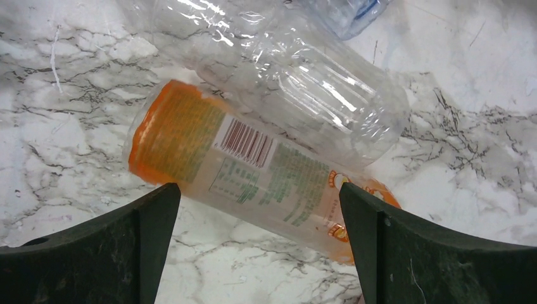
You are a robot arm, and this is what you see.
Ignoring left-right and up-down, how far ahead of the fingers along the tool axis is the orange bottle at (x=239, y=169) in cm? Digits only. 0.8
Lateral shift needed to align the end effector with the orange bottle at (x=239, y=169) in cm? 1.0 to the left
